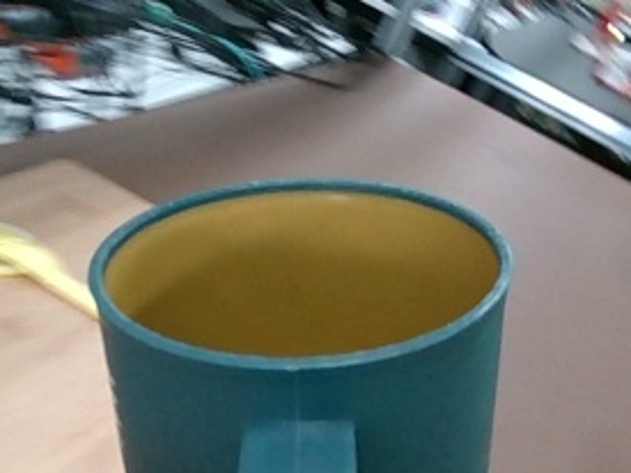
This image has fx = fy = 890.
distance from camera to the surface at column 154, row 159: 0.813 m
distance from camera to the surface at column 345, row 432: 0.144 m
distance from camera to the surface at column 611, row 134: 1.987 m
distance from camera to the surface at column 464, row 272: 0.186 m
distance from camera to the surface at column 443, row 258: 0.192 m
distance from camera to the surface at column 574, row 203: 1.251 m
